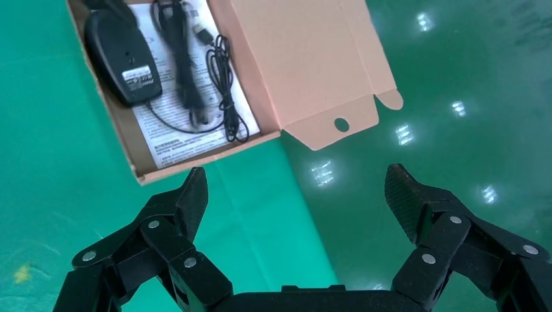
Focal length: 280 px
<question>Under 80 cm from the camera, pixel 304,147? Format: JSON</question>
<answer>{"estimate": true}</answer>
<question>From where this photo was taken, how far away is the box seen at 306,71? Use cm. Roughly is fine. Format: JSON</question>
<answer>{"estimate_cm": 40}</answer>
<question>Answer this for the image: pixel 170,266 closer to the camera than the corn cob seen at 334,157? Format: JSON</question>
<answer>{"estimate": null}</answer>
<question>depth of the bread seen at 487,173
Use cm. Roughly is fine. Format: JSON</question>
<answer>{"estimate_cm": null}</answer>
